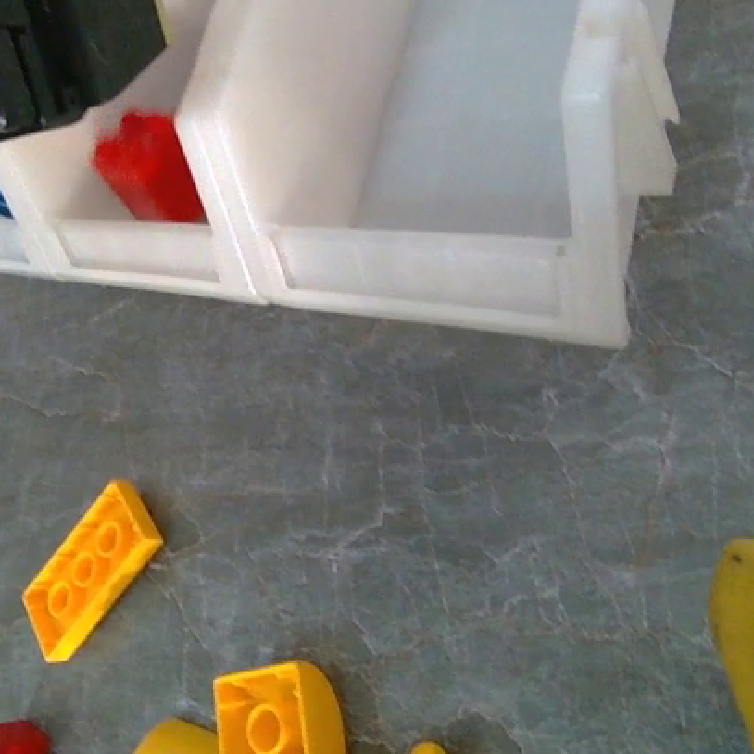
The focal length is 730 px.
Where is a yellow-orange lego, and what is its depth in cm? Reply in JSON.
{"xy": [112, 541], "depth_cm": 28.1}
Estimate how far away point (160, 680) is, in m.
0.256
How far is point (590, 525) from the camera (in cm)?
19.6
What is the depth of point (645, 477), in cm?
19.2
